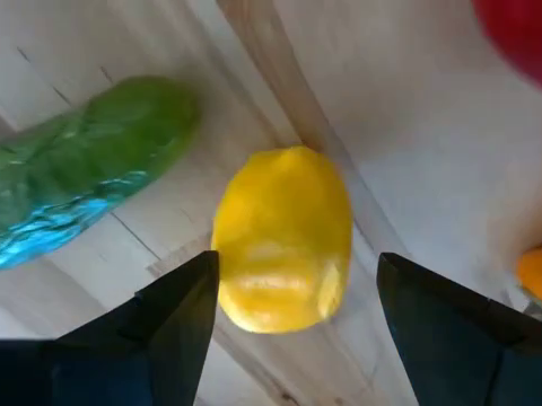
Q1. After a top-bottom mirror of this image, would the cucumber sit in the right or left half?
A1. left

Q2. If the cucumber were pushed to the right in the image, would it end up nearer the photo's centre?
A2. yes

